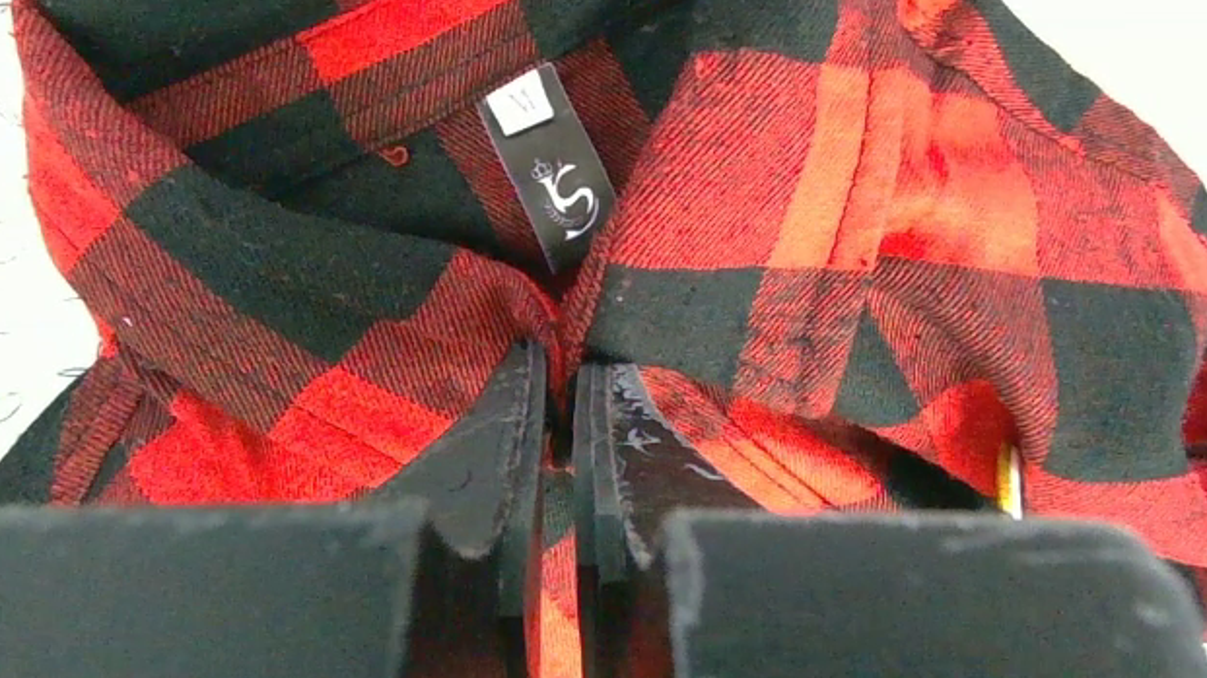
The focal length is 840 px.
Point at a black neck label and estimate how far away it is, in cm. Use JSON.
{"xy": [537, 136], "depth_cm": 14.7}
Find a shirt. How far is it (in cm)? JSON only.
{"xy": [916, 269], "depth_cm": 15.1}
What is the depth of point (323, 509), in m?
0.033
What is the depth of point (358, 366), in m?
0.124
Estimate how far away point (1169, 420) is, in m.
0.156
